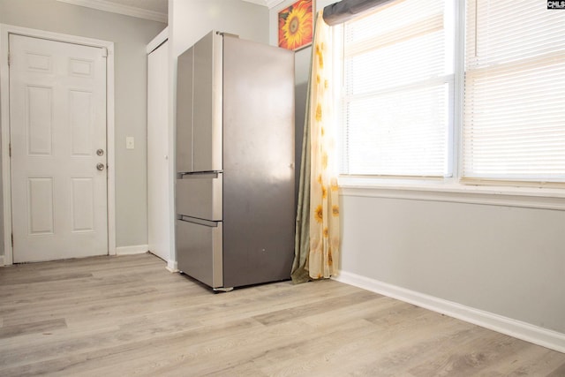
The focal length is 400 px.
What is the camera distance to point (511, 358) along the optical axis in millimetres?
1670

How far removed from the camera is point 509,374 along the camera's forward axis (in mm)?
1531

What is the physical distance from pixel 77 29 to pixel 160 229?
202 cm

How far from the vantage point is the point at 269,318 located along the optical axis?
2.13 meters

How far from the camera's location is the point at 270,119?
285 cm

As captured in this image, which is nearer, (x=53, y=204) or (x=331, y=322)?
(x=331, y=322)

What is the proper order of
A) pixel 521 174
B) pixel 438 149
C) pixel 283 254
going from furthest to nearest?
1. pixel 283 254
2. pixel 438 149
3. pixel 521 174

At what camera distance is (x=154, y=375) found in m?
1.50

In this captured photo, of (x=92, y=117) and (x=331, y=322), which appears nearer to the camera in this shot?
(x=331, y=322)

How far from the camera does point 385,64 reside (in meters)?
2.65

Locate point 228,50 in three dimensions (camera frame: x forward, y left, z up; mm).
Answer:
(2668, 364, 923)

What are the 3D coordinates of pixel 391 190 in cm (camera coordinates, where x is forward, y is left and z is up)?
(251, -69, -1)

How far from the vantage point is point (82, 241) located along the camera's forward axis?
3.75 m

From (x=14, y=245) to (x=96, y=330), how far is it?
82.1 inches

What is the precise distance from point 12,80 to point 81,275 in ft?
5.99

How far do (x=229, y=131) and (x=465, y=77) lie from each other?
146cm

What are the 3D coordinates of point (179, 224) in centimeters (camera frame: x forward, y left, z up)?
(312, 81, -28)

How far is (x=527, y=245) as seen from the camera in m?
1.85

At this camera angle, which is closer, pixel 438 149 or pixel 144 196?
pixel 438 149

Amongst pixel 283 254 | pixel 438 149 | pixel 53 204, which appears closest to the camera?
pixel 438 149

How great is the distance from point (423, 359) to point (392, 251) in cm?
93

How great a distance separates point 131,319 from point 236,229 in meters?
0.86

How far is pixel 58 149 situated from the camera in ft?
11.9
